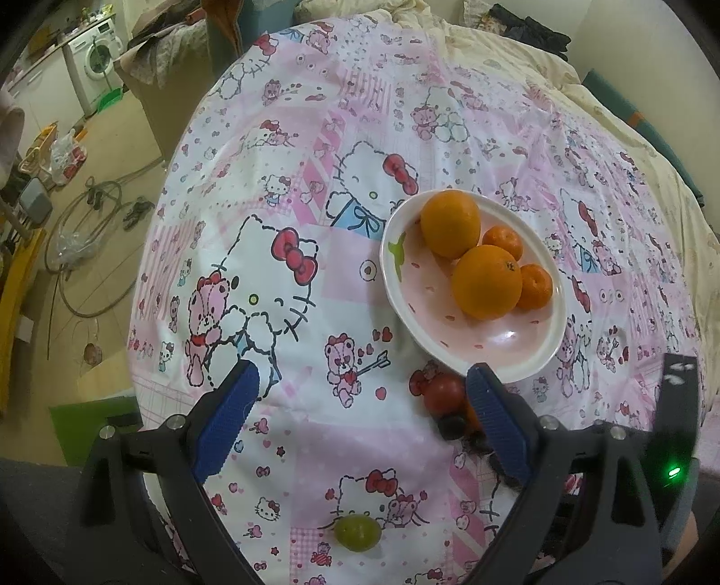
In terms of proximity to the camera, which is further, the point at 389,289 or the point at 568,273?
the point at 568,273

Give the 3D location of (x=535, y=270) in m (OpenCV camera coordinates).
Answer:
(0.166, -0.018, 0.229)

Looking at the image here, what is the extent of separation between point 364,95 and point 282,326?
0.335 metres

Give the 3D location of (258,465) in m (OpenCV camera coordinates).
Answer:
(-0.067, 0.114, 0.144)

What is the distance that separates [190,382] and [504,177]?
408 millimetres

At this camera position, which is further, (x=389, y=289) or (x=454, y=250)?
(x=454, y=250)

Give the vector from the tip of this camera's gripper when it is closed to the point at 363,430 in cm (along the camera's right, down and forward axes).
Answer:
(0.1, 6.3, 4.3)

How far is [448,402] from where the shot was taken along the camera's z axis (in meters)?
0.181

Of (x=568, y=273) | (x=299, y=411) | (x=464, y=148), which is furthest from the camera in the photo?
(x=464, y=148)

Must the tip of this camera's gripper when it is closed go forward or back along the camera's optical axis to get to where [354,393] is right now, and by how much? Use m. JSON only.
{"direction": "forward", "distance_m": 0.056}

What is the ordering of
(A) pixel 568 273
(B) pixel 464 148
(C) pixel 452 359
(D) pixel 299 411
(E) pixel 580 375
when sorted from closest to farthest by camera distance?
(D) pixel 299 411 < (C) pixel 452 359 < (E) pixel 580 375 < (A) pixel 568 273 < (B) pixel 464 148

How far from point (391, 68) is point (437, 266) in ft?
1.305

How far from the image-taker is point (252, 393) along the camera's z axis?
0.104 metres

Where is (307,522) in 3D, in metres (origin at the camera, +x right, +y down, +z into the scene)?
(-0.037, 0.159, 0.136)

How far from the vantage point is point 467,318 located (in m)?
0.232

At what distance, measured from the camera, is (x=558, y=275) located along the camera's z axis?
0.789ft

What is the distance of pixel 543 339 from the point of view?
0.215 m

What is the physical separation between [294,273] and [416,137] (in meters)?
0.249

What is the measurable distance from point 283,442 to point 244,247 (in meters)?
0.144

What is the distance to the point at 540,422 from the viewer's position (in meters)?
0.065

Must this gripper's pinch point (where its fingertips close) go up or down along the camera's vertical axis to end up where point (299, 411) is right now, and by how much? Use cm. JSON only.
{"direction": "down", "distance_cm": 4.6}

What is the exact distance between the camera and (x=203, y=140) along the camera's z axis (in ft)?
0.851

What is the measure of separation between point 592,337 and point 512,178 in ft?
0.750

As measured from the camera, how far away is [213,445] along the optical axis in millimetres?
66

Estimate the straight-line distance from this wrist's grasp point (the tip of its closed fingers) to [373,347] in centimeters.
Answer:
7.5

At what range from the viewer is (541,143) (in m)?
0.373
